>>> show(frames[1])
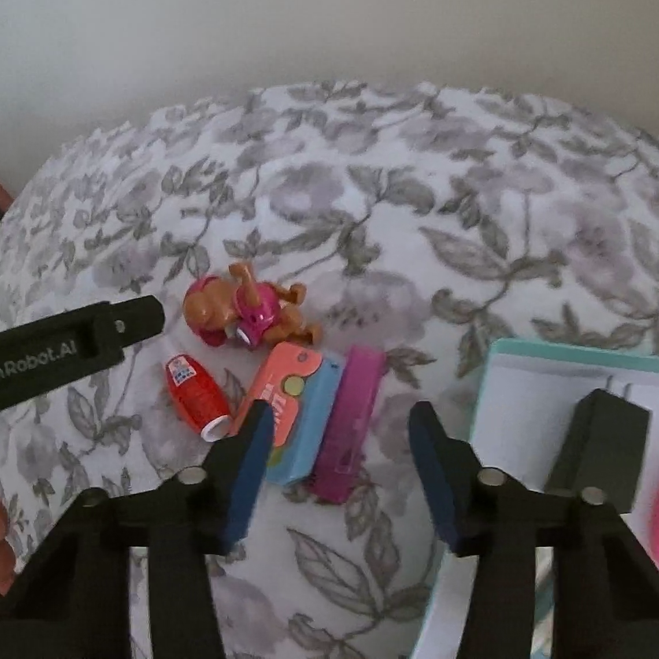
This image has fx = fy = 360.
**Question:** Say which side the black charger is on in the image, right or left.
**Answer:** right

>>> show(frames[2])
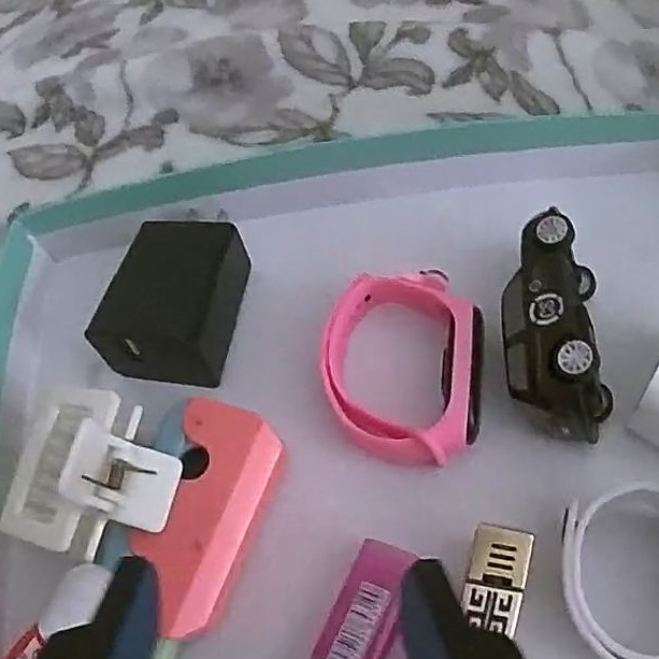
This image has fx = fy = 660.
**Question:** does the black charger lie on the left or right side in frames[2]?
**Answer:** left

